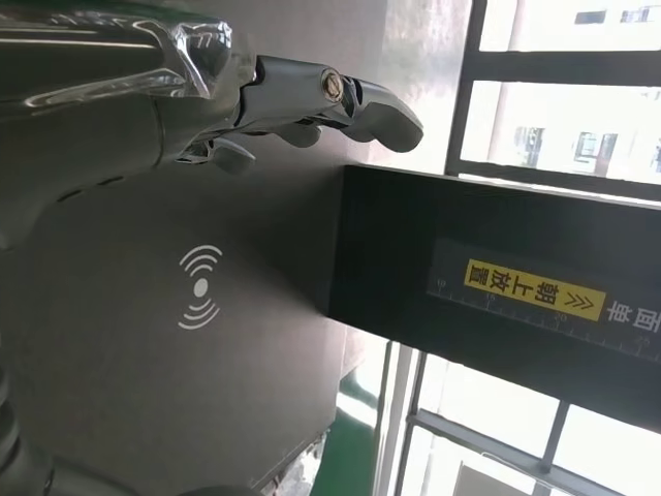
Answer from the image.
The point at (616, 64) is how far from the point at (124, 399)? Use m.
About 2.512 meters

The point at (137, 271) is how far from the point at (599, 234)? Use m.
About 0.264 meters

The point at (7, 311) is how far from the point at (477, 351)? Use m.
About 0.286 meters

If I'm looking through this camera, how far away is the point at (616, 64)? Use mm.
About 2086 millimeters

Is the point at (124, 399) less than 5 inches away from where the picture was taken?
No

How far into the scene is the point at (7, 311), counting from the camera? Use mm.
About 161 millimeters

